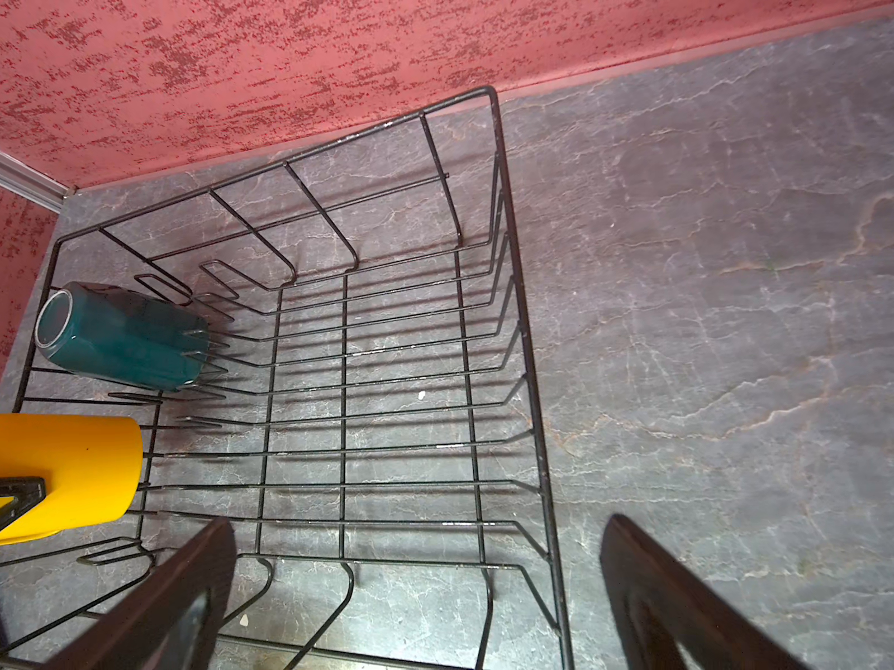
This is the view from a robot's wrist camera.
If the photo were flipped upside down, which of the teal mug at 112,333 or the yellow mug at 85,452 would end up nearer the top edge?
The yellow mug.

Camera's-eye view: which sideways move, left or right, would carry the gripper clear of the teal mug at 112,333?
Right.

